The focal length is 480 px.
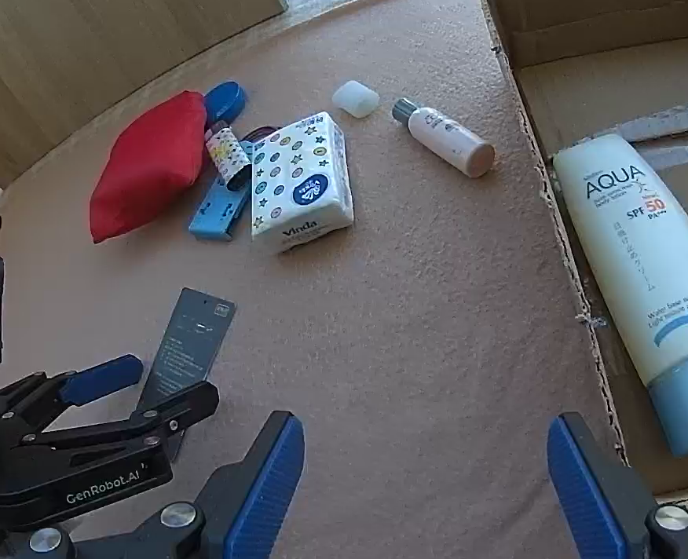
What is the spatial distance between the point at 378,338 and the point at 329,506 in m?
0.082

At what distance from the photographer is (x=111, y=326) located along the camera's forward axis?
0.329m

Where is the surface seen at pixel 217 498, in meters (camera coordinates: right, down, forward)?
(-0.025, 0.040, 0.083)

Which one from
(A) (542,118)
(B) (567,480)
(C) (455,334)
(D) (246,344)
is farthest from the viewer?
(D) (246,344)

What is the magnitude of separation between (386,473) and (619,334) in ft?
0.367

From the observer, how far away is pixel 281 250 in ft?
0.894

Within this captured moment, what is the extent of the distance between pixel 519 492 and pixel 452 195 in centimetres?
14.9

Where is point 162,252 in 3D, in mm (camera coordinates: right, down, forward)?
(-132, -20, 335)

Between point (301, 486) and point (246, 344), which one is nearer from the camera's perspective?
point (301, 486)

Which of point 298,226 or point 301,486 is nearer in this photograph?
point 301,486

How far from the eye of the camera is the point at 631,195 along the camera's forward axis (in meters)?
0.165

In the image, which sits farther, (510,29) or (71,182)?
(71,182)

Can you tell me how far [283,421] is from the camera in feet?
0.361

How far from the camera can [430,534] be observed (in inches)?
6.96

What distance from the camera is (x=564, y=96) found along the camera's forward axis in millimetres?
234

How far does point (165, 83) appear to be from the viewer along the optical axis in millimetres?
476

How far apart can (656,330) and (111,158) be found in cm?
38.3

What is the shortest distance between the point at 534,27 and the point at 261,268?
21.0 cm

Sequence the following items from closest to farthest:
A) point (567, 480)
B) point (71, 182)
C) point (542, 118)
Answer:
point (567, 480)
point (542, 118)
point (71, 182)

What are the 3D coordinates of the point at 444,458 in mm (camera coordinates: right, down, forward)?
(40, 74, 189)

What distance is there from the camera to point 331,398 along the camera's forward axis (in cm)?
22.5

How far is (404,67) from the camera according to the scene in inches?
12.18

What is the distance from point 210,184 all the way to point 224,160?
3.5 centimetres
